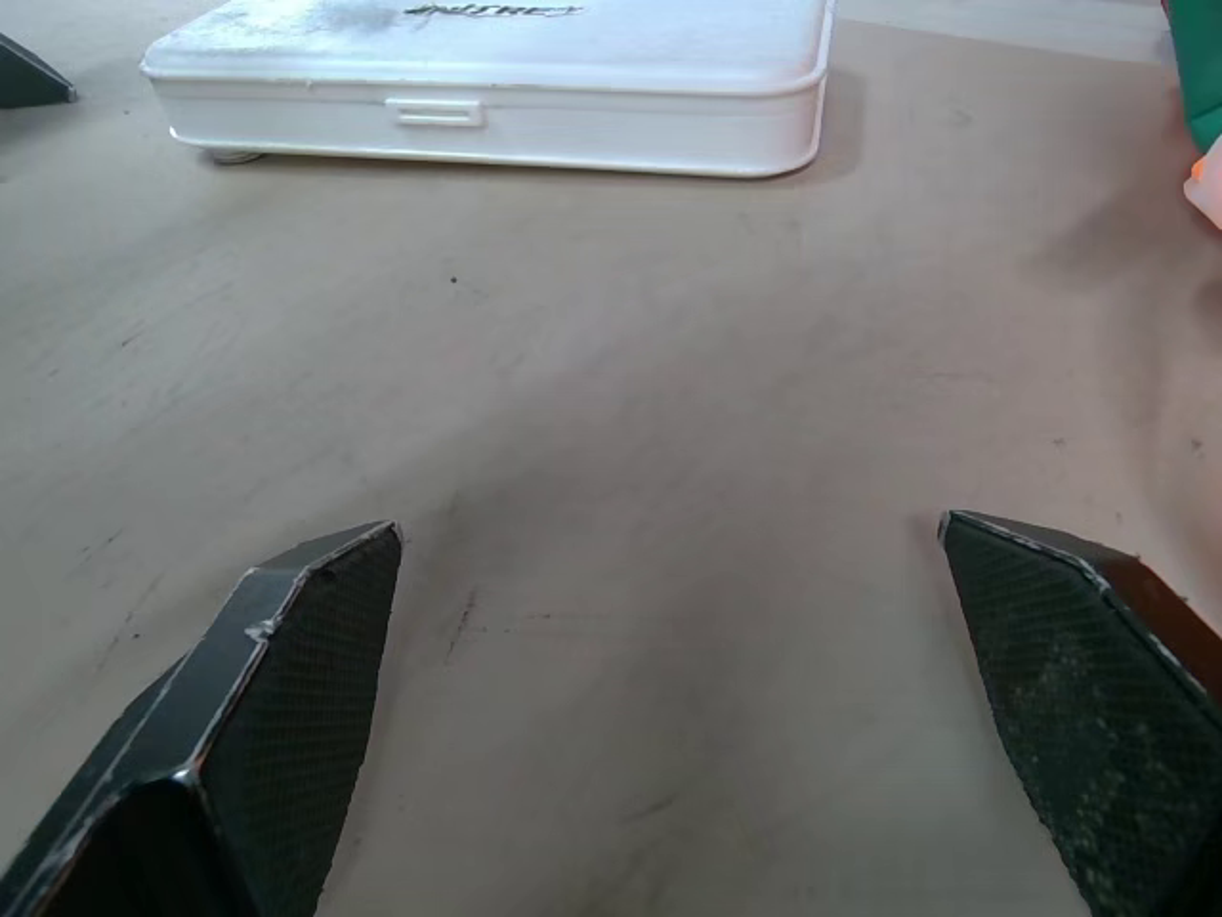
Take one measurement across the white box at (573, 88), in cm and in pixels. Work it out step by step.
Physical size: about 17.4 cm
Opposite edges: (153, 88), (825, 88)
Apparent size = 825 - 153 = 672 px
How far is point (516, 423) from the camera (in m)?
0.129
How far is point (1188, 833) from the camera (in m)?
0.059
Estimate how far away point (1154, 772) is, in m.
0.063
